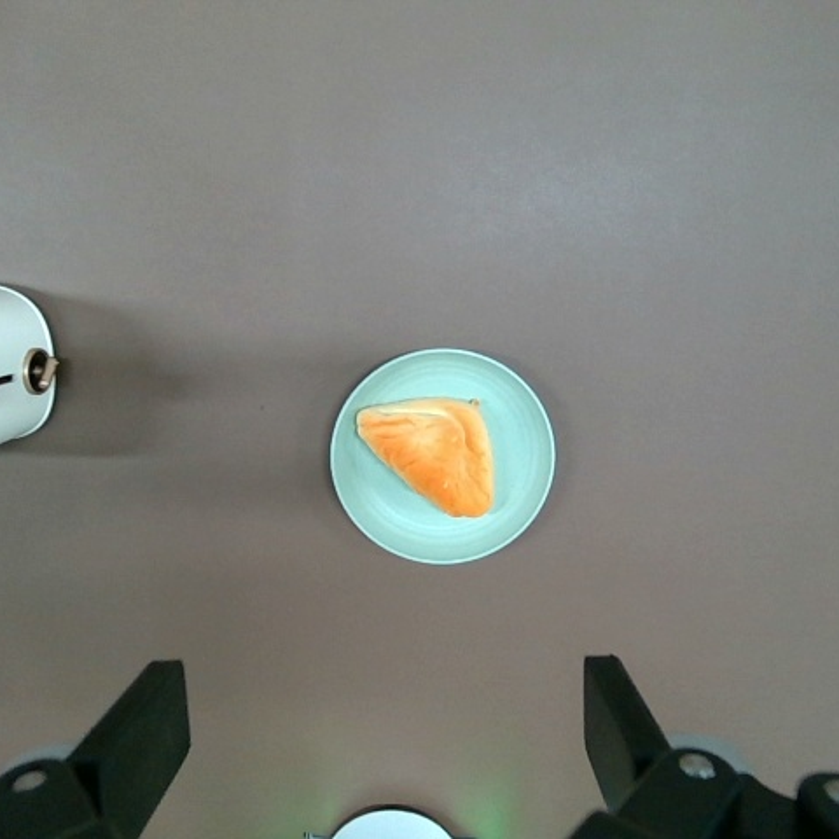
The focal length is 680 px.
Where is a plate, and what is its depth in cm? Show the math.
Position in the image: (381, 506)
Endpoints: (331, 456), (554, 456)
Apparent span = 554 - 331 = 223 px
Real span ≈ 20.0 cm
Distance from the camera = focal length * real span / apparent span = 680 * 20.0 / 223 = 61.0 cm
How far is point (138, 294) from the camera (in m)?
0.585
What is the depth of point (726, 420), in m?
0.617
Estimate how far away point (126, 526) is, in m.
0.633
